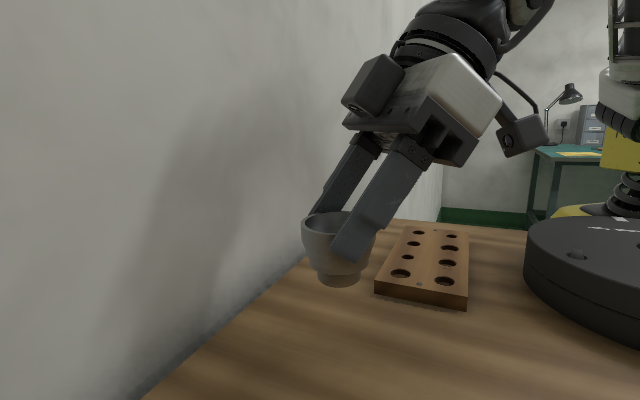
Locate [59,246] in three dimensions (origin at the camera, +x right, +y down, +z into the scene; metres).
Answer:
(-0.150, 0.027, 0.180)

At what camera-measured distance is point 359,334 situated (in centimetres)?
26.7

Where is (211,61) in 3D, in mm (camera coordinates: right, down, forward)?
(-95, -122, 274)

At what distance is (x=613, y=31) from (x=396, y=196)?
1.552 feet

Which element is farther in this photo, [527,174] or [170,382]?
[527,174]

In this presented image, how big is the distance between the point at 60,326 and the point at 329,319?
0.642 ft

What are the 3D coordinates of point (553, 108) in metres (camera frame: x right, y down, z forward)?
(1.911, -0.749, 2.555)

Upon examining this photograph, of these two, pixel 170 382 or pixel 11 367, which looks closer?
pixel 11 367

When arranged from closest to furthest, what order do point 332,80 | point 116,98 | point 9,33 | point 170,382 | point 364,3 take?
1. point 9,33
2. point 116,98
3. point 170,382
4. point 332,80
5. point 364,3

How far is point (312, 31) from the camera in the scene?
437 millimetres

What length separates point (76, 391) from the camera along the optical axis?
194 mm

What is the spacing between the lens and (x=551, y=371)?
8.70 inches

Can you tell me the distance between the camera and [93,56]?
189mm

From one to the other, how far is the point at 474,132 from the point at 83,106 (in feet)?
0.761

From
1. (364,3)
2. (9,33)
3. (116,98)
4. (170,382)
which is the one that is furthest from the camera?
(364,3)

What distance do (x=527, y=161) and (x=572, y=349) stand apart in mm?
2992

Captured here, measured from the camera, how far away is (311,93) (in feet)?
1.470

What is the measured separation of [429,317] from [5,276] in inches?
11.72

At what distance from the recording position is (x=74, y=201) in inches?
7.30

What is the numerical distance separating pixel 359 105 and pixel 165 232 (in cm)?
17.5

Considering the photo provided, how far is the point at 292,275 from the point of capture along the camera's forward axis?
0.373 meters

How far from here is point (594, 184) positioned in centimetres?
256.2
